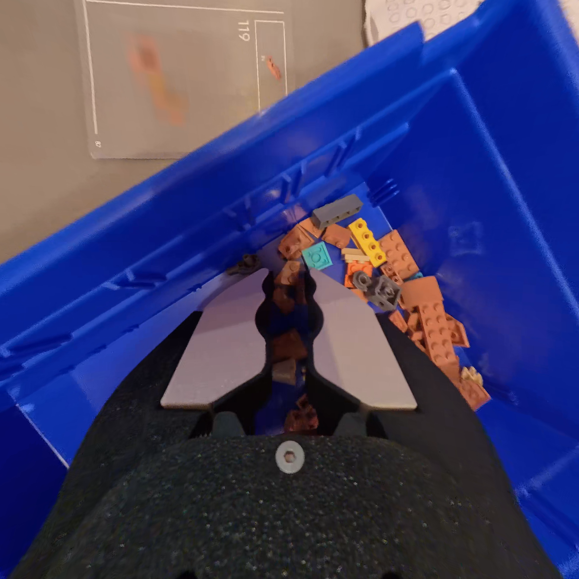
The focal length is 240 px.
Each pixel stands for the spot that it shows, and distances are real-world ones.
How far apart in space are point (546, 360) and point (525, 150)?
0.103 m

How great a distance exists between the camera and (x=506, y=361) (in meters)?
0.144

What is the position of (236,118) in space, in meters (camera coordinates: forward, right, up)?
(0.154, -0.034, 0.109)

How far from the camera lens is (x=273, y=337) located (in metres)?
0.161

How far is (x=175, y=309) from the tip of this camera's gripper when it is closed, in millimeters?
77

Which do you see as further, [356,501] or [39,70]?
[39,70]

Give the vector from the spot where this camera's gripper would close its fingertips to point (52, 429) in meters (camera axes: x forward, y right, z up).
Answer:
(0.009, -0.149, -0.098)

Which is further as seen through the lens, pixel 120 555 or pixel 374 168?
pixel 374 168

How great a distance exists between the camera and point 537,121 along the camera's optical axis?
7.6 centimetres

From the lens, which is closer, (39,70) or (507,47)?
(507,47)

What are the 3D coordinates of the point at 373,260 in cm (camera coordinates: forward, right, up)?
(15.7, 5.4, 1.9)

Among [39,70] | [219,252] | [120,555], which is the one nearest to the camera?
[120,555]

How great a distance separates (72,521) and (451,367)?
0.194m

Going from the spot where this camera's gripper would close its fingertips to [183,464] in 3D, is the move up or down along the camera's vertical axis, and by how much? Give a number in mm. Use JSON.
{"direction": "down", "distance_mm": 44}

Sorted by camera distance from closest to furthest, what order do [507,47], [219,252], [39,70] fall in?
[507,47] < [219,252] < [39,70]

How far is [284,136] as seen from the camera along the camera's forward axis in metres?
0.065

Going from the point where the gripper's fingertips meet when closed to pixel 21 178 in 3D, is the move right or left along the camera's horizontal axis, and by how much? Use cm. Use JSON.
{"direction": "left", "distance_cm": 16.0}

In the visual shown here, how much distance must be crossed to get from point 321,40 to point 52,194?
194mm

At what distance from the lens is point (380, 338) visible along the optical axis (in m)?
0.084

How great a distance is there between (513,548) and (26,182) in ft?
0.813

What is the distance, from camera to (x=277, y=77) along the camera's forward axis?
15.5 centimetres

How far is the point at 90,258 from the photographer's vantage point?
0.064 m

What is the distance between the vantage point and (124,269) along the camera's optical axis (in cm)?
8.0

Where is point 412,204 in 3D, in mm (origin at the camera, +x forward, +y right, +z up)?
(137, 70, 48)

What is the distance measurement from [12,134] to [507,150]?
9.93 inches

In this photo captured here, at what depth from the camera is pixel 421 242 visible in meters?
0.149

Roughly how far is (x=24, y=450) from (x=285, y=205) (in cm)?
20.8
